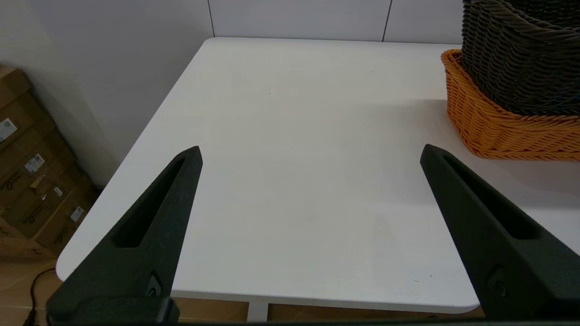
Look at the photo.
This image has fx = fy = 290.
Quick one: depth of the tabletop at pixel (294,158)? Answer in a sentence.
Its depth is about 39.8 centimetres.
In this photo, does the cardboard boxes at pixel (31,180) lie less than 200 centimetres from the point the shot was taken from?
Yes
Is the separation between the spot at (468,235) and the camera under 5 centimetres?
No
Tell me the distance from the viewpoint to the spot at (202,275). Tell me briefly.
About 27.9 centimetres from the camera.
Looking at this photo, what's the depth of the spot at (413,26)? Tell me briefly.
Depth: 66.3 centimetres.
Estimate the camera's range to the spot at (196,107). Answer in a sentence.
I'd say 47.9 centimetres.
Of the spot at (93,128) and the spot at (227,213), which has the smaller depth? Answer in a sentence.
The nearer one is the spot at (227,213).
